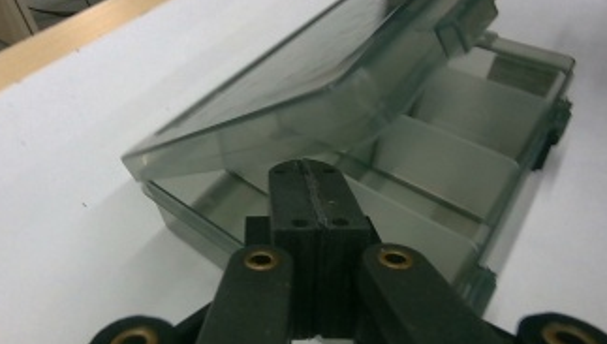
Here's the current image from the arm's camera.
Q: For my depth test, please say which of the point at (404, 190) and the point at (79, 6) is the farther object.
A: I think the point at (79, 6).
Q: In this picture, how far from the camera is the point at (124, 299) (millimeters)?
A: Its depth is about 174 millimetres.
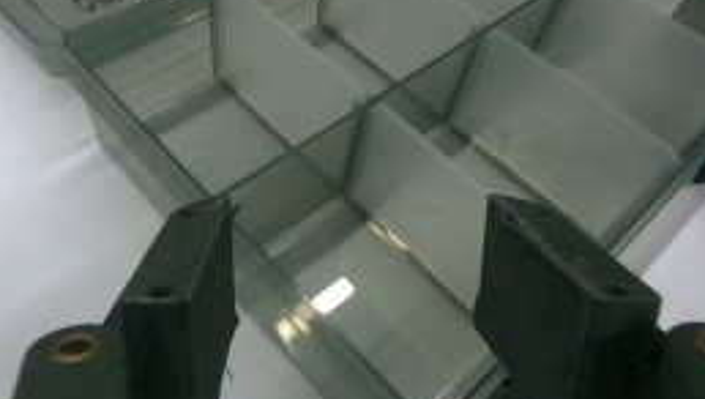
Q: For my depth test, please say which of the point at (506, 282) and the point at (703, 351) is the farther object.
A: I think the point at (506, 282).
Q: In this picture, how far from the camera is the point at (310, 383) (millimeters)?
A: Its depth is about 149 millimetres.
